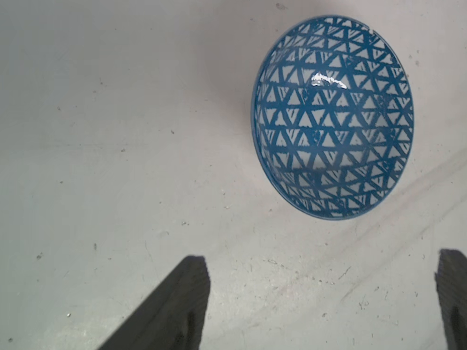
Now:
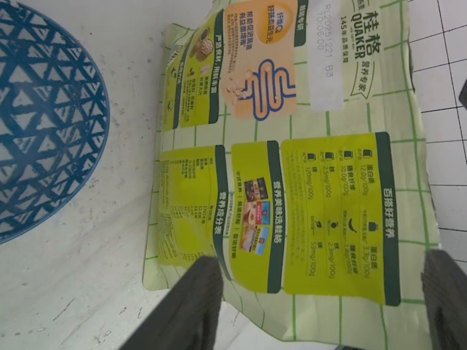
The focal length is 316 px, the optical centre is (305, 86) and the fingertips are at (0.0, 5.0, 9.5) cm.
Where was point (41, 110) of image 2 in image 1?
[379, 112]
